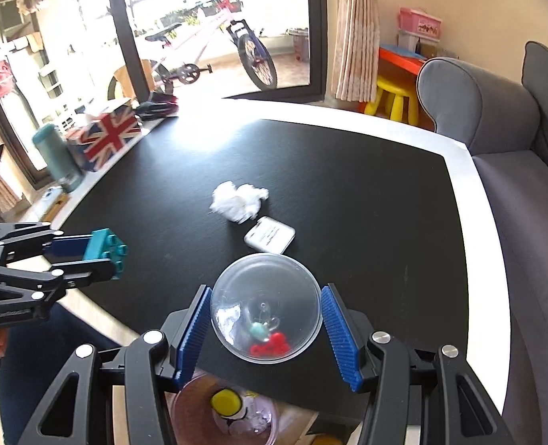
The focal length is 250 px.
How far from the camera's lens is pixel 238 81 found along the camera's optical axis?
149.9 cm

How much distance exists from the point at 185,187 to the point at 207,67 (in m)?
1.511

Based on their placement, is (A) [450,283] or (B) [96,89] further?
(B) [96,89]

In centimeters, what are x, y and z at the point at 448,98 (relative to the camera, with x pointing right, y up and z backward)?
(42.1, 30.1, -42.2)

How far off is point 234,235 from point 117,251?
5.84 inches

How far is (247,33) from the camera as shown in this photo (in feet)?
4.225

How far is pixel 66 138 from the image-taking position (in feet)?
1.195

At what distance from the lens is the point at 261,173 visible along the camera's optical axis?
363 millimetres

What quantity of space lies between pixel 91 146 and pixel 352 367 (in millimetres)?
561

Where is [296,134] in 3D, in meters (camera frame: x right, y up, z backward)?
(0.041, 0.160, -0.428)

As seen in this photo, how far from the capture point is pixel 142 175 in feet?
1.284

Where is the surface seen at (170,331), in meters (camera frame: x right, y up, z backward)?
(-0.039, -0.041, -0.080)

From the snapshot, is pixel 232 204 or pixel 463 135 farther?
pixel 463 135

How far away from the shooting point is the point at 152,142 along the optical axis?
0.466 meters

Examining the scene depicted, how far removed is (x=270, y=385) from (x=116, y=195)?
380 mm

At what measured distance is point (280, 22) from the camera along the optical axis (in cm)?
189.5

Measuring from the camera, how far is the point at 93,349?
0.059 meters

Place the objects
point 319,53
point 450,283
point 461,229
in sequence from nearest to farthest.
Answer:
point 450,283, point 461,229, point 319,53

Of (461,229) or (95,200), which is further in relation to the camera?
(95,200)

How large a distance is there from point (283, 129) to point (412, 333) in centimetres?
39.6

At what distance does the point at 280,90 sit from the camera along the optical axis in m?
1.421

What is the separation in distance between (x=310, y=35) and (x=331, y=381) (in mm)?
1598

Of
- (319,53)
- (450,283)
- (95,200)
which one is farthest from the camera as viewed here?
(319,53)
